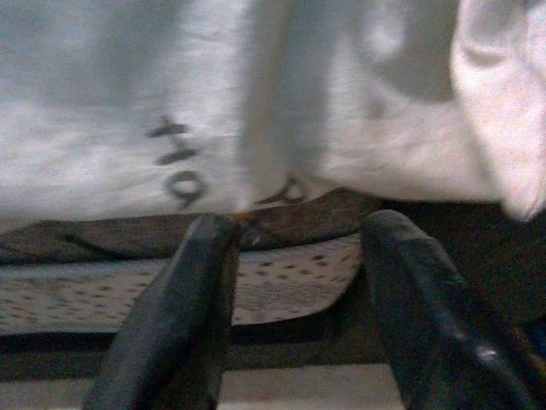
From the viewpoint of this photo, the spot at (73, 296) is 26 cm away.
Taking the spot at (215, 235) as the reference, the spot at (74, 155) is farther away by 5 cm.
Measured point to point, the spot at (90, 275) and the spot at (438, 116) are 22 cm apart.
